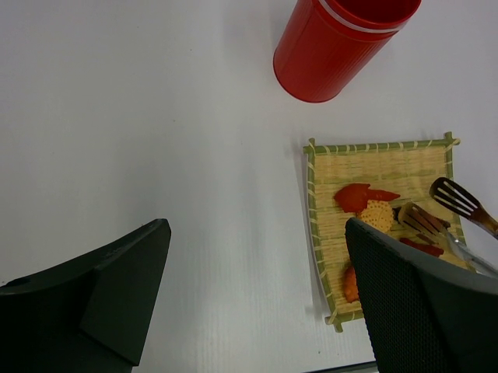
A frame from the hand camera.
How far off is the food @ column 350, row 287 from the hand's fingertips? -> My estimate: 24.3 cm.
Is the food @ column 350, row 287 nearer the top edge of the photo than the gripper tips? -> No.
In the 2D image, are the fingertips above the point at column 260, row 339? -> Yes.
